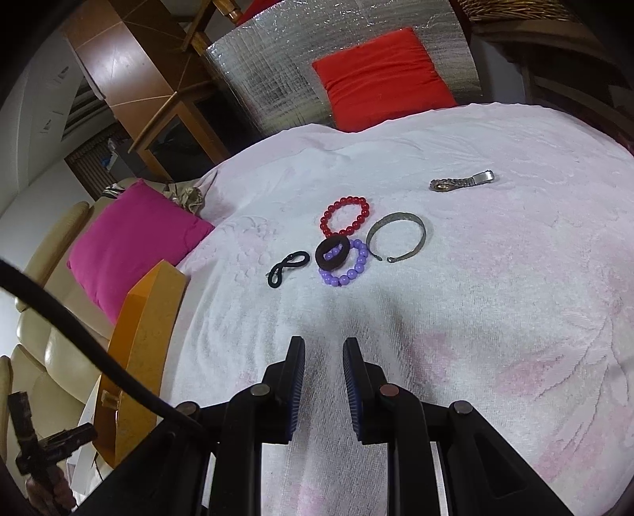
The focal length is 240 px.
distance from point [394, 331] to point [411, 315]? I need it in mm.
18 mm
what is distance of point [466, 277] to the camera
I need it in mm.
171 mm
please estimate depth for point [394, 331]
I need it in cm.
17.7 cm
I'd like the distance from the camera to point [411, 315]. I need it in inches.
7.0 in
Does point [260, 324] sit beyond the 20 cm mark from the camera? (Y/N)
Y
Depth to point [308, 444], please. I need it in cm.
15.0 cm
